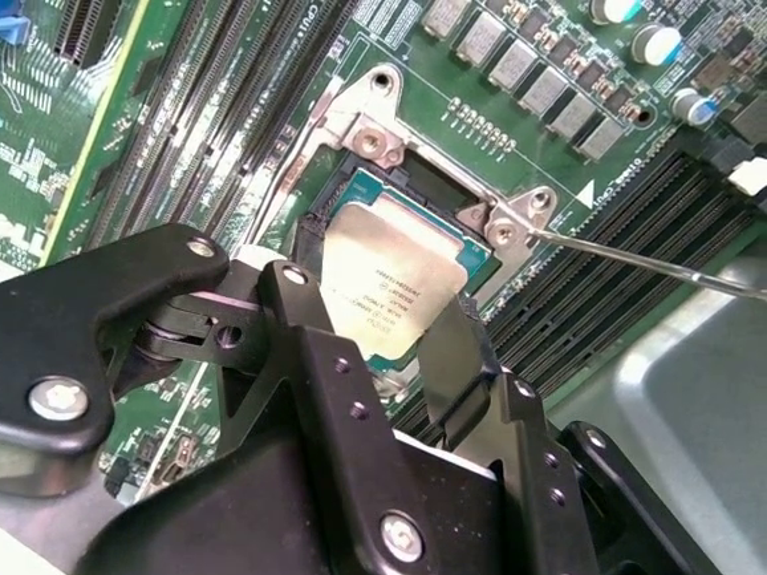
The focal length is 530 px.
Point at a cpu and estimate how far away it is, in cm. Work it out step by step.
Pixel: (389, 272)
Edges: (325, 238), (439, 314)
Span in the image = sqrt((439 - 325)^2 + (314 - 238)^2) = 137 px
True span ≈ 4.1 cm
Distance = focal length * true span / span in the image = 530 * 4.1 / 137 = 15.9 cm
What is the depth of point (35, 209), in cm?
15.5
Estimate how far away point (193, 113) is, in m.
0.137
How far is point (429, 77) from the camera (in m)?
0.133
